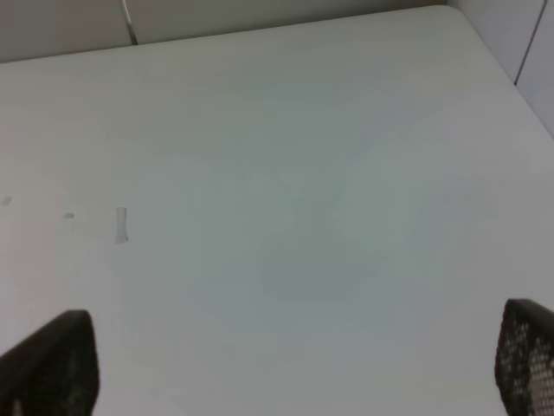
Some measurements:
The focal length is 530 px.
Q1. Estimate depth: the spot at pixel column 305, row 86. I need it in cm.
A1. 60.2 cm.

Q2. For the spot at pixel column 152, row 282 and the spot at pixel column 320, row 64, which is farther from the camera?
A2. The spot at pixel column 320, row 64.

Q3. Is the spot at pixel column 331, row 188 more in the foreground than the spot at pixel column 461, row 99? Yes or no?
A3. Yes.

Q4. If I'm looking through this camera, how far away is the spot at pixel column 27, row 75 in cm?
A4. 63.1 cm.

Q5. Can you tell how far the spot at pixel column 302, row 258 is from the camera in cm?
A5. 44.5 cm.

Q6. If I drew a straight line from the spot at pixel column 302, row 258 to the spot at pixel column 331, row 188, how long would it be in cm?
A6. 8.6 cm.

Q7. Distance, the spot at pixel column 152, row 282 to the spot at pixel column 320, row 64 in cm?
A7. 33.7 cm.

